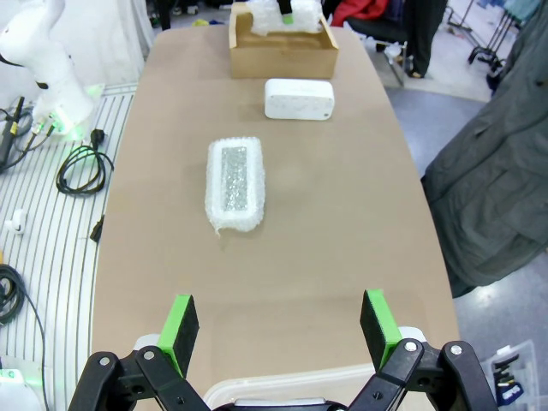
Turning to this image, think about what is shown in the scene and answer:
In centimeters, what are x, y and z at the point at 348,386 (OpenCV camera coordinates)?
(10.6, 25.1, 39.2)

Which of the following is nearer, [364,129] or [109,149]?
[364,129]

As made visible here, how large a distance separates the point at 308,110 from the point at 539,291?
77.96 inches

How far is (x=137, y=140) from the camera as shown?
1.906 feet

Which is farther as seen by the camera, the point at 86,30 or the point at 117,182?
the point at 86,30

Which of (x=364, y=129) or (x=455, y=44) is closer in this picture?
(x=364, y=129)

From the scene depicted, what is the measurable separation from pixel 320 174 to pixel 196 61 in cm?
44.2

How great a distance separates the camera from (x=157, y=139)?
0.583 m

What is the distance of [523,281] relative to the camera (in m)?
1.477

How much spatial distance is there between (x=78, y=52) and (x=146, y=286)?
5.530 ft

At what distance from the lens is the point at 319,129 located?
618mm

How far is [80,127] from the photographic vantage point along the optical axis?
0.743 metres

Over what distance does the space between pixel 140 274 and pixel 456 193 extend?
25.51 inches

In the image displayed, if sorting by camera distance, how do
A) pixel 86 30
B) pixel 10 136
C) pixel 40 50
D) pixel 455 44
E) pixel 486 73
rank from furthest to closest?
pixel 455 44 → pixel 486 73 → pixel 86 30 → pixel 10 136 → pixel 40 50

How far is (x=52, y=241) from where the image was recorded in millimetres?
602

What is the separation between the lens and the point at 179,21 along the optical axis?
2.322m

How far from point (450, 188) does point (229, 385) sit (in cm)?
60.8

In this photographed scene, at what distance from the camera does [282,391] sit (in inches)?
14.60

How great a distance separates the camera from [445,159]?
0.667m

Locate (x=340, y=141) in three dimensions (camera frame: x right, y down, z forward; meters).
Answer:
(0.131, -0.140, 0.607)

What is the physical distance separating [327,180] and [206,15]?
258.8 cm

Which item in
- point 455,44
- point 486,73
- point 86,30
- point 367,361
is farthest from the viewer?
point 455,44

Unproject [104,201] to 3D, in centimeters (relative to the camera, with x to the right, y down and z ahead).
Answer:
(-39.8, -2.4, 65.9)
